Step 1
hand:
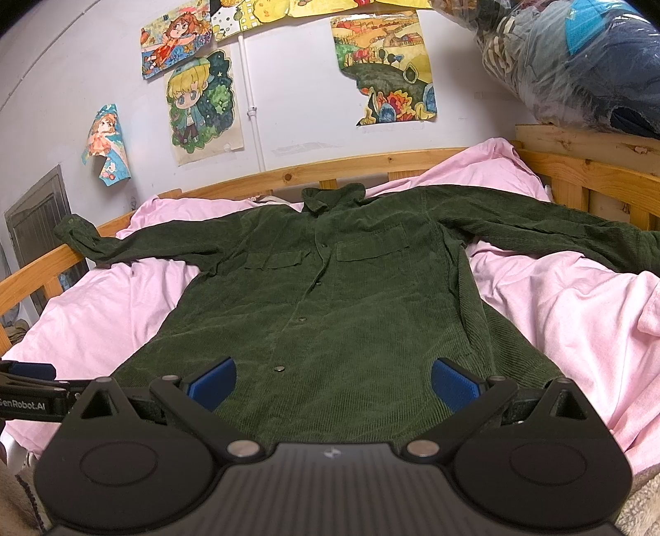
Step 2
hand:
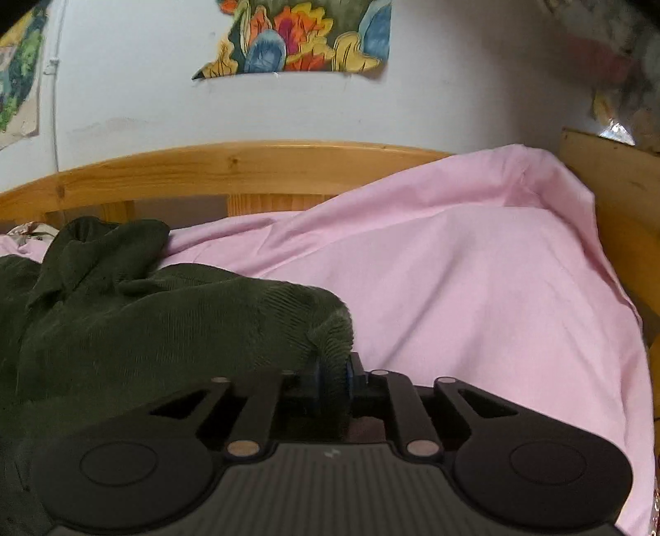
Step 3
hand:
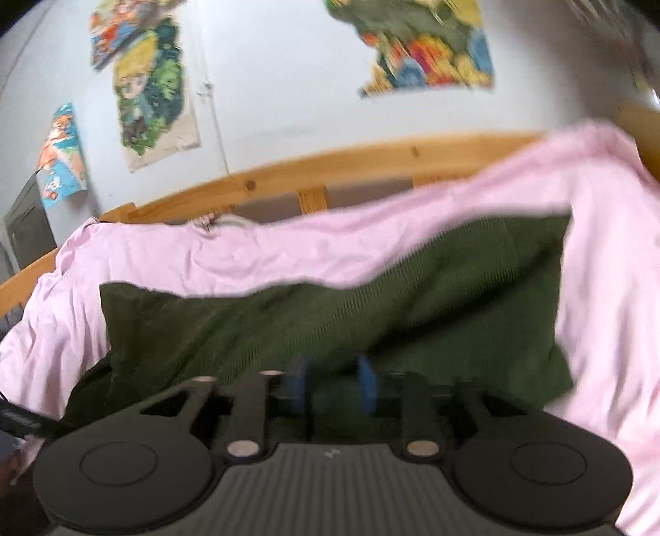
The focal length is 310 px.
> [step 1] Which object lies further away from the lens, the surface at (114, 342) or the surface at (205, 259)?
The surface at (205, 259).
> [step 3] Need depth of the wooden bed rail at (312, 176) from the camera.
About 18.9 inches.
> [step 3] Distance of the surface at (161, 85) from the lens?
About 20.1 inches.
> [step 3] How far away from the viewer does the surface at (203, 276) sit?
About 16.7 inches.
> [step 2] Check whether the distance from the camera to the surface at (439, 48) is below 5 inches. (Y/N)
N.
